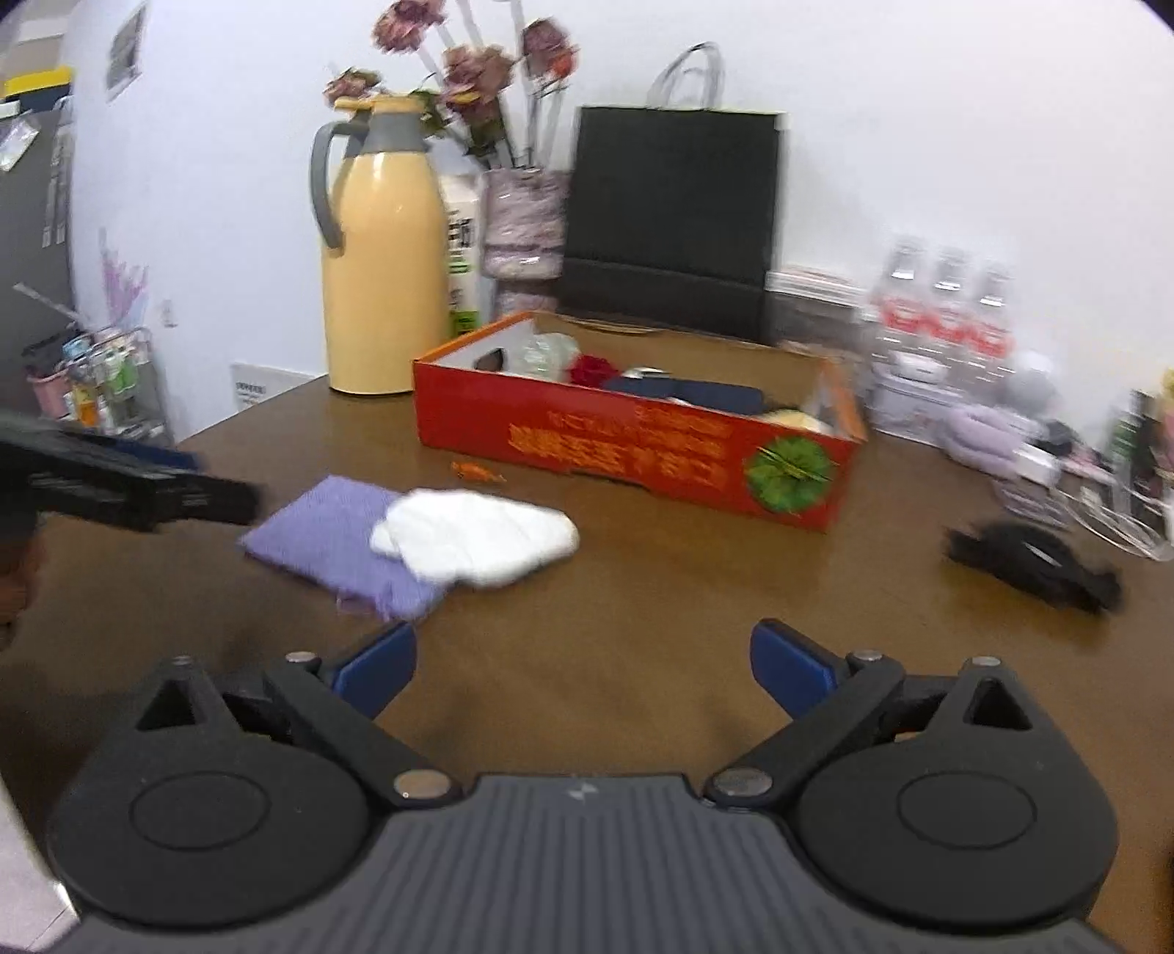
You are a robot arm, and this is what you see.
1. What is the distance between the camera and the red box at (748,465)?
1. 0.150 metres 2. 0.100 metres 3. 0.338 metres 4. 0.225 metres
3. 0.338 metres
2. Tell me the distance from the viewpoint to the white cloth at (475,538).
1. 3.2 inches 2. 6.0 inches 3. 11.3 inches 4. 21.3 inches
3. 11.3 inches
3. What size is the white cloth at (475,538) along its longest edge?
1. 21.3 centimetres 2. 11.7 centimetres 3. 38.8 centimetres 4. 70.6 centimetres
2. 11.7 centimetres
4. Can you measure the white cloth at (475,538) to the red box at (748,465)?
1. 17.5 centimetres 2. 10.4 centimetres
1. 17.5 centimetres
